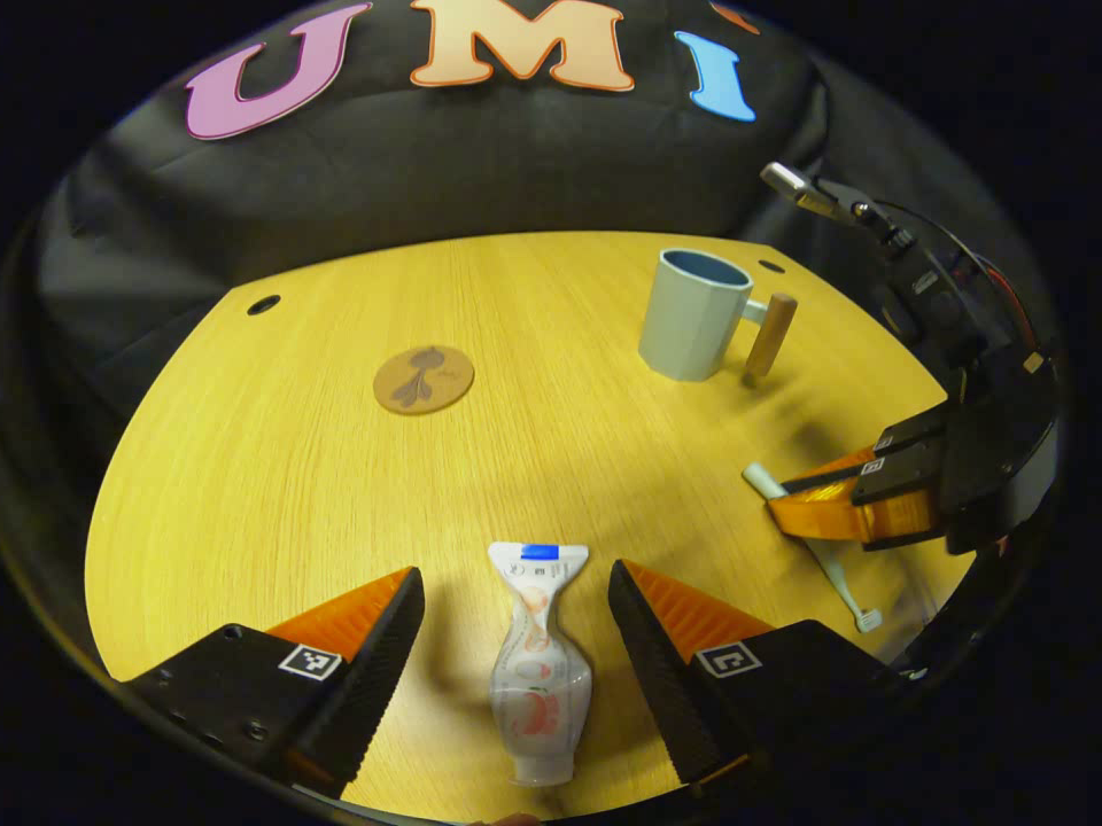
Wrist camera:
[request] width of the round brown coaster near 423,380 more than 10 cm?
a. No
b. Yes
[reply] a
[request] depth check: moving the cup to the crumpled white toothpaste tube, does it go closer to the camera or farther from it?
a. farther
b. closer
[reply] b
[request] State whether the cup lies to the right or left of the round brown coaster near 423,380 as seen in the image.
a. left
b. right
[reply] b
